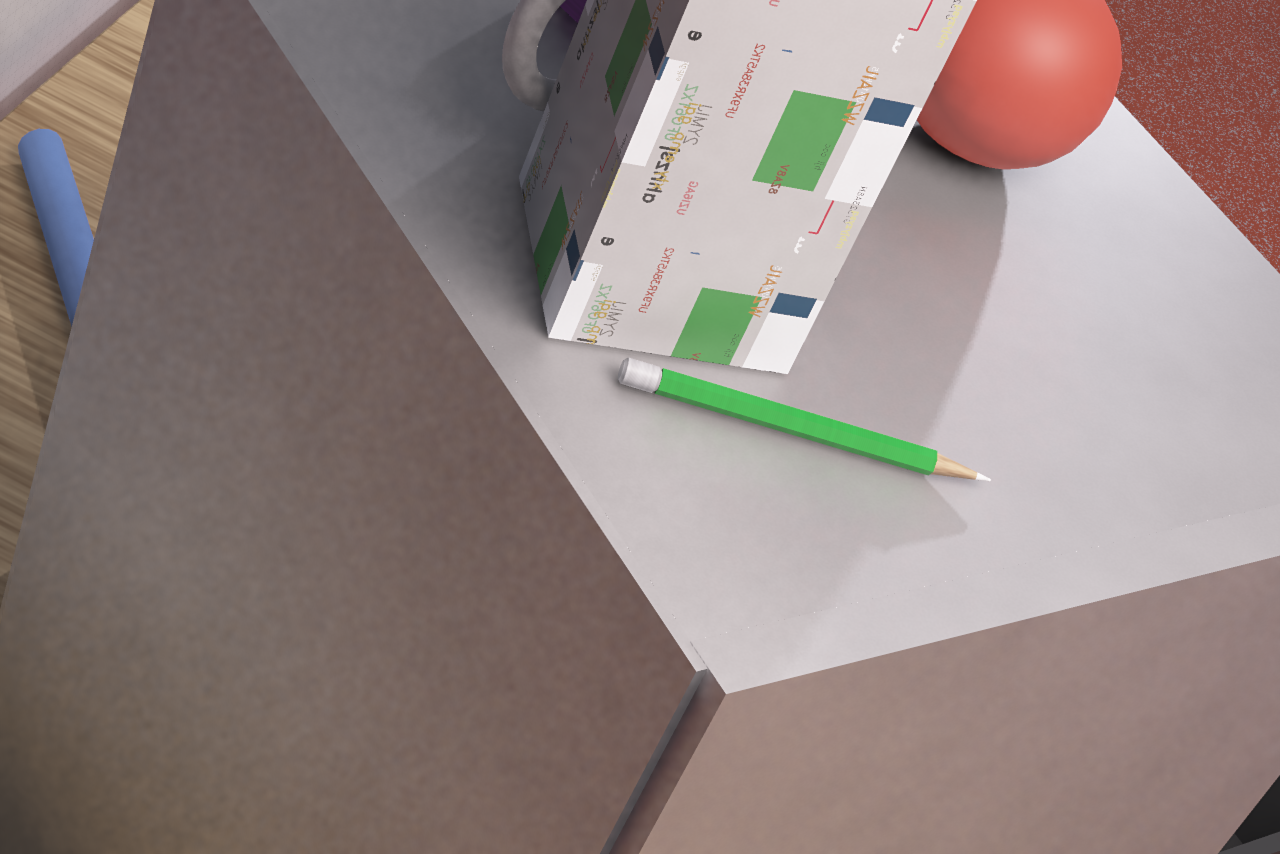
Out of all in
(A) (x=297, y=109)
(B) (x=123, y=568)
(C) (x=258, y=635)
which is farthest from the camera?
(B) (x=123, y=568)

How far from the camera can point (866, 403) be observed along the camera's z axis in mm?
734

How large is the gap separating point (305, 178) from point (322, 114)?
0.023 meters

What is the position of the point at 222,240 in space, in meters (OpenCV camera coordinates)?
(-0.133, -0.060, 0.813)

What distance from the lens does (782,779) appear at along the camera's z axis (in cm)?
68.4

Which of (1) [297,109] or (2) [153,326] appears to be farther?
(2) [153,326]

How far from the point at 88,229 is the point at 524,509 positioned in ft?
2.480

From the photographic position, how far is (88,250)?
4.481 feet

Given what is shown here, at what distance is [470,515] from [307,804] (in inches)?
6.18

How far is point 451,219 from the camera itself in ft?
2.400

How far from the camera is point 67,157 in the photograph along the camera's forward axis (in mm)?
1425

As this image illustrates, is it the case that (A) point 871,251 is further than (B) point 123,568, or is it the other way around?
(B) point 123,568

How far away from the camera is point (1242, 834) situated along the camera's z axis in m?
1.166

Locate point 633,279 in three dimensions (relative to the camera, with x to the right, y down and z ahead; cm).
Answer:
(-0.2, -4.0, 69.6)

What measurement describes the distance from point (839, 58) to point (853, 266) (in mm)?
137

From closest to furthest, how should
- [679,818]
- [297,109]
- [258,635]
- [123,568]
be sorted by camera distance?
[679,818] → [297,109] → [258,635] → [123,568]

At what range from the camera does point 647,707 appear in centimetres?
65.3

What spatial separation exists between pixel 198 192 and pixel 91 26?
0.840 metres

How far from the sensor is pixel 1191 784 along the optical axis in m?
0.854

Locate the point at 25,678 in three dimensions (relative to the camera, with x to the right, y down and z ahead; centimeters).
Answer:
(-24.3, 10.0, 100.7)

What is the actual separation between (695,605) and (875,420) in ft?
0.352

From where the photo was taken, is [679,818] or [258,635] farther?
[258,635]

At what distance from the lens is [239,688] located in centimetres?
84.9
